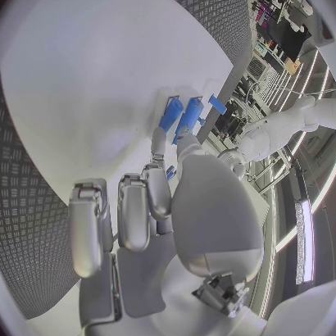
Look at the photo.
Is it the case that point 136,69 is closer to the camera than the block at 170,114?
Yes
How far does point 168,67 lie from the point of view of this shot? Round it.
Roughly 9 cm from the viewpoint.
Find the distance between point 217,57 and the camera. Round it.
About 14 cm from the camera.
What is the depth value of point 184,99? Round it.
I'd estimate 12 cm.
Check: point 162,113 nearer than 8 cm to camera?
No
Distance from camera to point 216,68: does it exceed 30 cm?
No
